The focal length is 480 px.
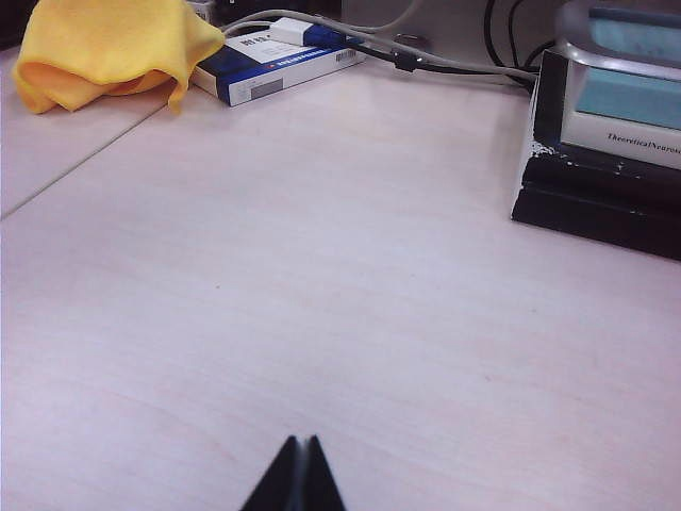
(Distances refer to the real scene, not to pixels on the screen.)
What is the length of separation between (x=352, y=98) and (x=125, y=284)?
300mm

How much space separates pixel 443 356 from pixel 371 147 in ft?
0.717

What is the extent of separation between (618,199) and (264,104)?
0.316m

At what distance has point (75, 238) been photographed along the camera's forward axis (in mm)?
312

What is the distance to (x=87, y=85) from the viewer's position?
432 mm

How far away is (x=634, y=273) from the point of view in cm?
31.7

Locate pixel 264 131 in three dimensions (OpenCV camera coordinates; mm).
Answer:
(-73, -109, 429)

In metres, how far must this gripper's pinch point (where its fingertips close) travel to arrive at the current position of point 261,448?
0.134

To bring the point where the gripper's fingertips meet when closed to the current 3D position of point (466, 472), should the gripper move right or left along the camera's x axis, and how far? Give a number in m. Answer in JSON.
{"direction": "right", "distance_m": 0.062}

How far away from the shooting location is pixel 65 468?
205mm

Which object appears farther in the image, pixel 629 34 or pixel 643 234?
pixel 629 34

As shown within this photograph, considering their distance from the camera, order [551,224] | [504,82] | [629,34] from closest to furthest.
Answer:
1. [551,224]
2. [629,34]
3. [504,82]

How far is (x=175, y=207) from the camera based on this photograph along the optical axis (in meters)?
0.342

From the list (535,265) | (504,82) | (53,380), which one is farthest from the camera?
(504,82)

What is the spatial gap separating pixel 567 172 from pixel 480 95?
216mm

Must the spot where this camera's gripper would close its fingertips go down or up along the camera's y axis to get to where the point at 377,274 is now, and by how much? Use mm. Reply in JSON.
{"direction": "up", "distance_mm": 24}

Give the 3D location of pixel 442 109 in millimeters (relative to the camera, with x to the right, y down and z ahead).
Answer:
(95, -144, 482)

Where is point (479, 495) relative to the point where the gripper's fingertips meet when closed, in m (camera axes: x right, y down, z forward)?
(0.065, 0.066, 0.112)

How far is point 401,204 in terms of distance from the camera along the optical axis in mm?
359

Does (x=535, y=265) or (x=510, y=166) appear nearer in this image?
(x=535, y=265)

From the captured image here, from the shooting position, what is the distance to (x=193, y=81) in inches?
19.20

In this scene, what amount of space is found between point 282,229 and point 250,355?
10.4cm

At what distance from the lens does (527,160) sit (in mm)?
337

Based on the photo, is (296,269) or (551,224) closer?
(296,269)

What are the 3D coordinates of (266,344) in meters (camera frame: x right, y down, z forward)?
(-0.043, 0.048, 0.259)

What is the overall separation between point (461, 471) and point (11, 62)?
58.1cm

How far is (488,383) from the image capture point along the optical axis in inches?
9.80
